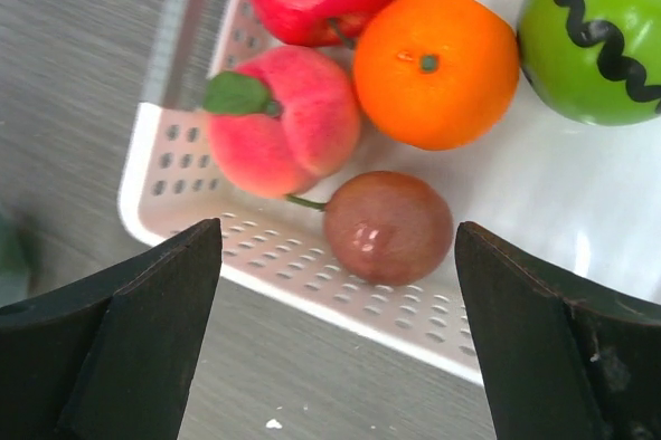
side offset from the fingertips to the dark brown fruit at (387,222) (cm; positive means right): 2.3
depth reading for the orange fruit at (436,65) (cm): 18.3
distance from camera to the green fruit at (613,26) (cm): 15.8
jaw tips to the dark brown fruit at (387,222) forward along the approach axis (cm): 3.5
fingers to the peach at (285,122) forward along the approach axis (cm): 7.2
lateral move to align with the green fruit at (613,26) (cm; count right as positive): 10.0
